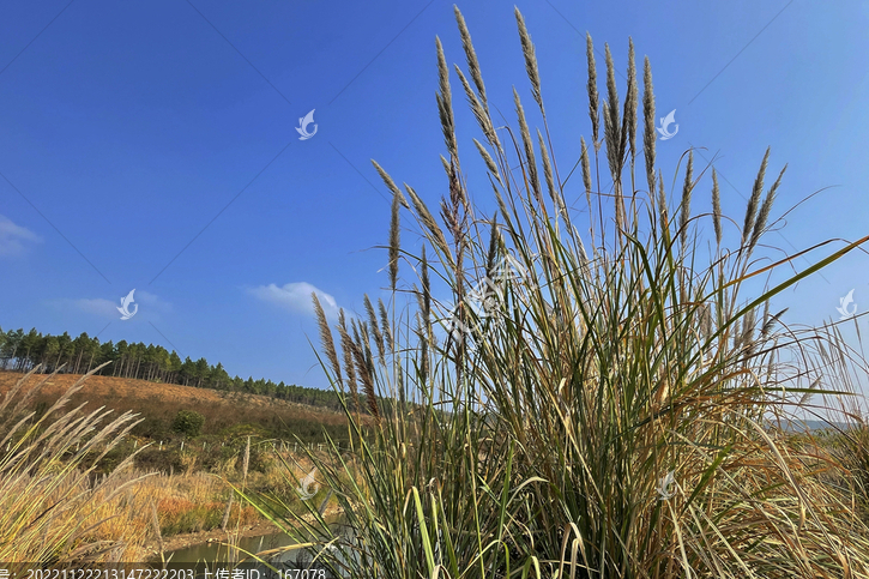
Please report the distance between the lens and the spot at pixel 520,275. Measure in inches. around 72.0in
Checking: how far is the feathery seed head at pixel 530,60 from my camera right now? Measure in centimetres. around 187.8cm
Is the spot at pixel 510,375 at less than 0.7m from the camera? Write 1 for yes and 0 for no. 0
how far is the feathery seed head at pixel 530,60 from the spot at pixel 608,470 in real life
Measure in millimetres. around 1340mm
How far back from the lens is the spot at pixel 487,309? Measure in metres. around 1.795m
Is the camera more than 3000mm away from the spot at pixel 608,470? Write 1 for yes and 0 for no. 0
